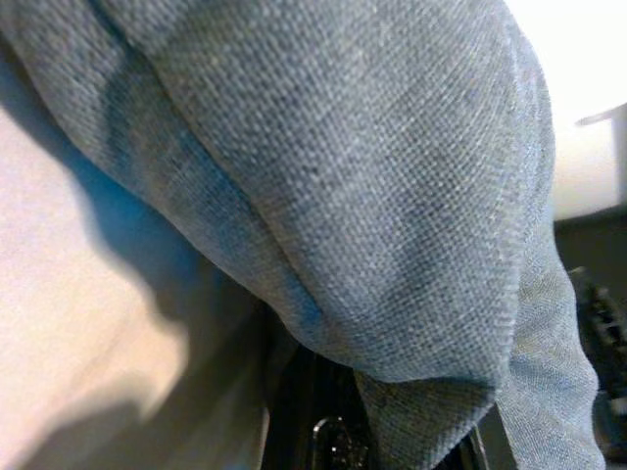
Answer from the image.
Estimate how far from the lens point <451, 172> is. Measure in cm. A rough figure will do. 5
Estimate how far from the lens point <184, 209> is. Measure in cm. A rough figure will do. 6
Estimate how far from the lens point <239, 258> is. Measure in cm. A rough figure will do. 6
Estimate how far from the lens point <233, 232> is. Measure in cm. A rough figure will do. 6
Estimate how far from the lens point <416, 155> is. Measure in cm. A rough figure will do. 5
